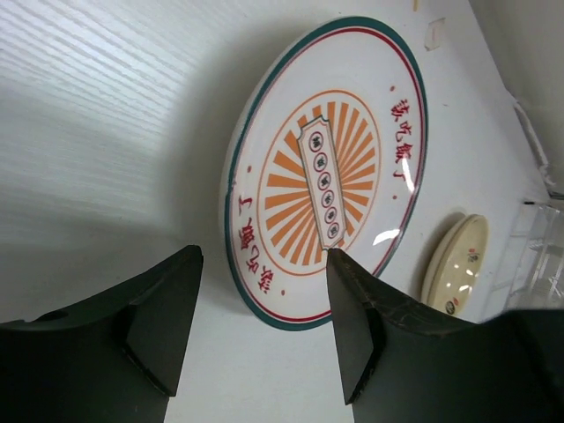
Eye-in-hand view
Kindly provide the distance between point (100,284) and point (307,25). I need it in millimetres. Answer in JSON. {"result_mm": 170}
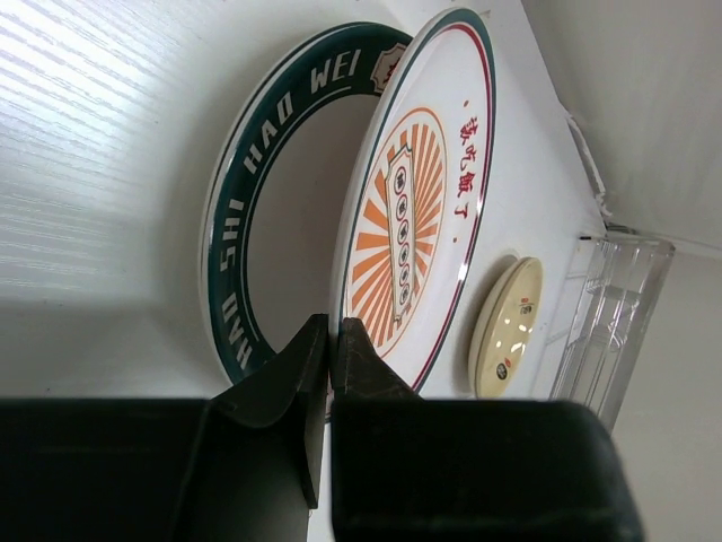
Kindly provide the distance between the sunburst plate at (420,192) and point (141,355). I need it in millimetres. Answer in JSON. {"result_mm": 140}
